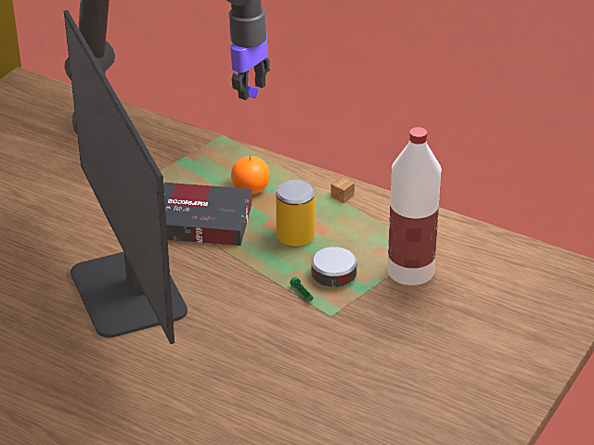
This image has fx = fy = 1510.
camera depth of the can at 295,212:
2.83 m
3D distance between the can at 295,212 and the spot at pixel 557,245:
1.60 m
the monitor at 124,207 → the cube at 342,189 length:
0.54 m
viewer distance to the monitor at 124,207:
2.60 m
